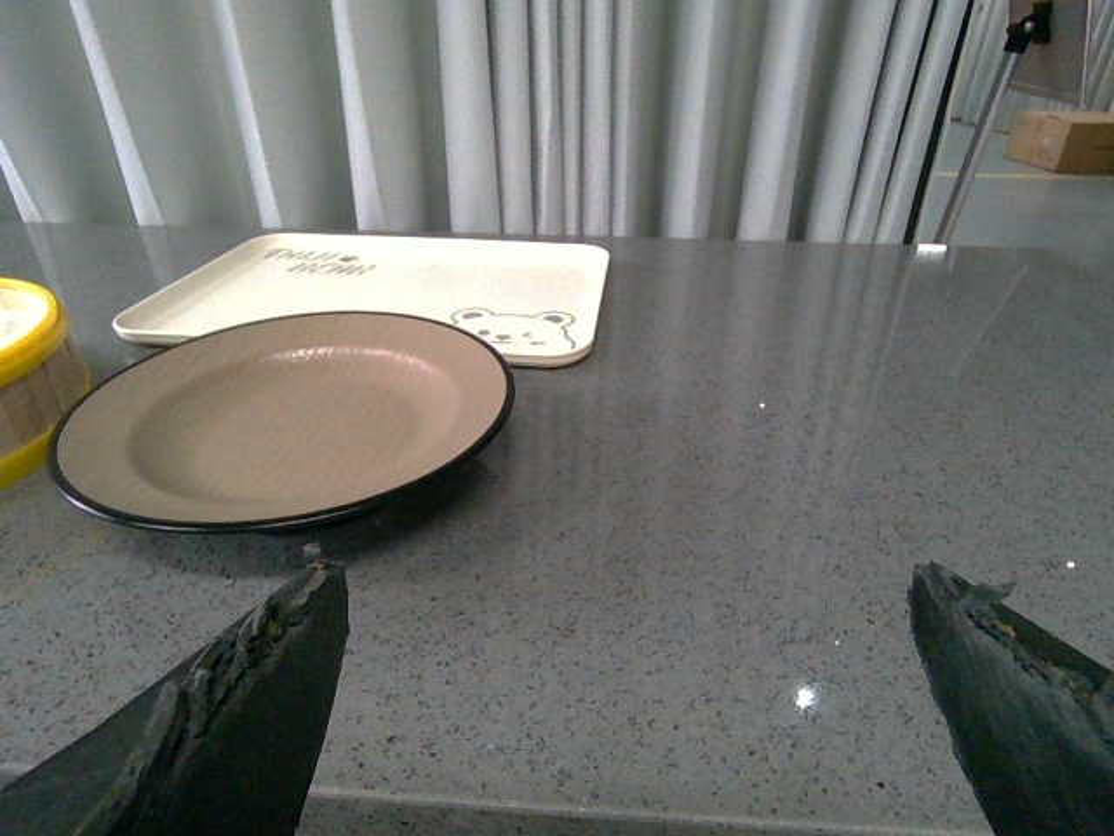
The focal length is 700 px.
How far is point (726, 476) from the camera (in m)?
0.383
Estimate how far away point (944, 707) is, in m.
0.092
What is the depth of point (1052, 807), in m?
0.075
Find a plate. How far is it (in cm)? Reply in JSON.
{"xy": [288, 422], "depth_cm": 38.7}
